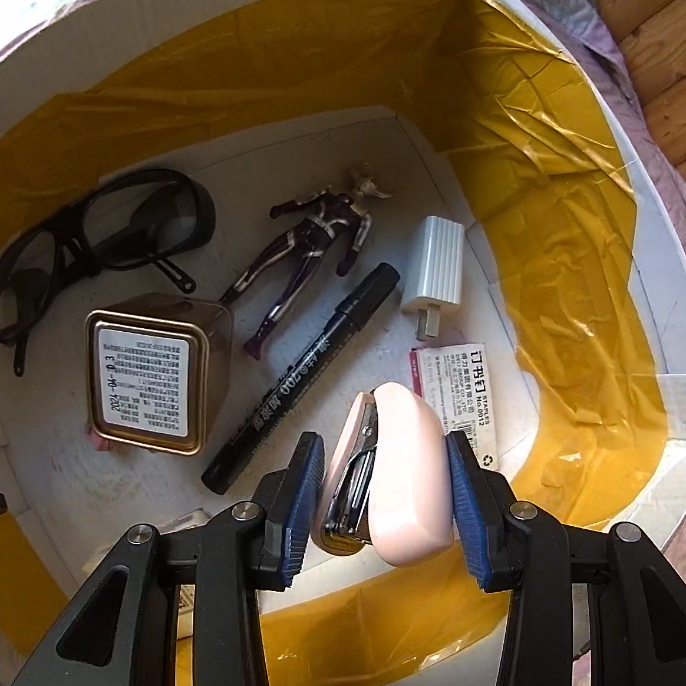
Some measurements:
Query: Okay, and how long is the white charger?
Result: 6.0 cm
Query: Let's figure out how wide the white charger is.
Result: 2.6 cm
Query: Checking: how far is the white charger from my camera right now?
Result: 16.1 cm
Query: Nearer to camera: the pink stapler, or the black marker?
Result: the pink stapler
